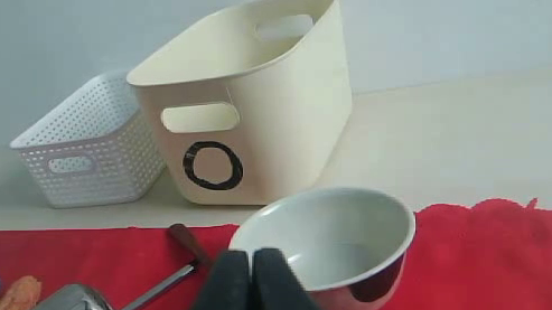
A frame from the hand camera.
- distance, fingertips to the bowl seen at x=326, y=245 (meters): 0.31
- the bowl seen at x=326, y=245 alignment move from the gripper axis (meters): right: 0.07 and down: 0.15
